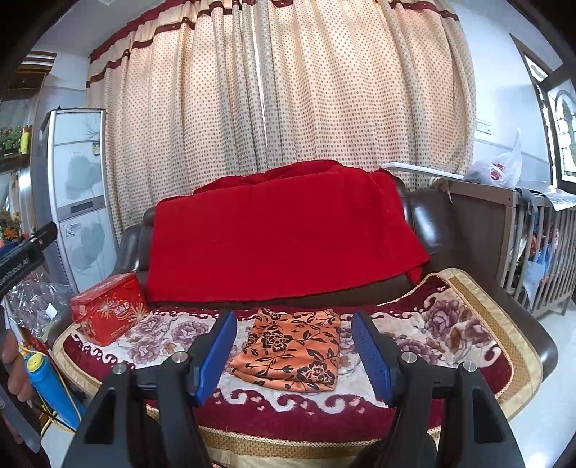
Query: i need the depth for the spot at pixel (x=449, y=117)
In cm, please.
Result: 75.0 centimeters
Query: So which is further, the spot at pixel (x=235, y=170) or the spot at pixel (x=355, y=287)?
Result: the spot at pixel (x=235, y=170)
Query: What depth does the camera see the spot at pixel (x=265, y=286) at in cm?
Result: 80.6 centimeters
